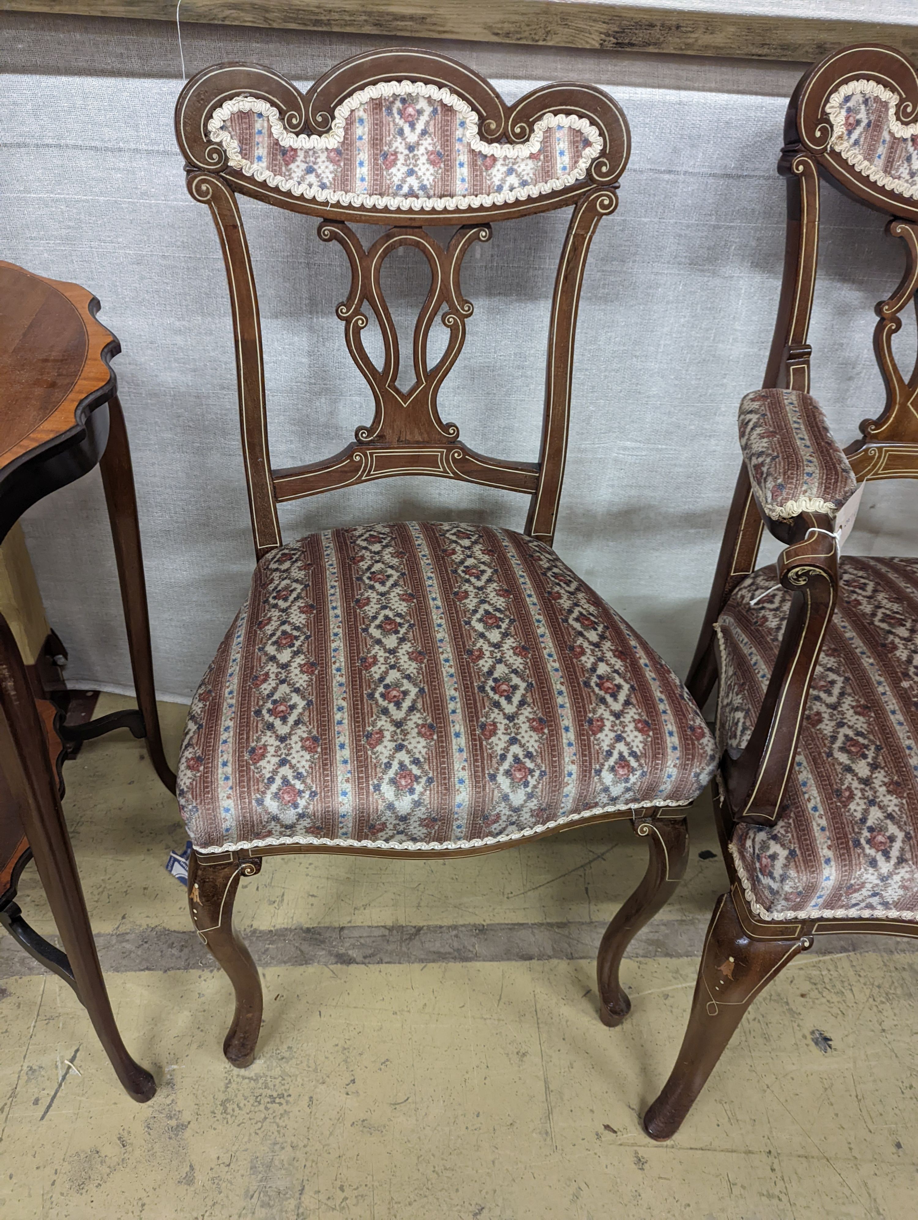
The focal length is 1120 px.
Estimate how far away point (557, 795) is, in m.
0.90
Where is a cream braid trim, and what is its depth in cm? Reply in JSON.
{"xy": [451, 844], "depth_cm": 92.1}
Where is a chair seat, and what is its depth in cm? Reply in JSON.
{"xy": [431, 698], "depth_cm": 91.9}
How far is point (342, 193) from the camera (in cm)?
97.7
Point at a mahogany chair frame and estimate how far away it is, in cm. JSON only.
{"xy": [395, 408], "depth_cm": 107.5}
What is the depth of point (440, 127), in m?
0.97
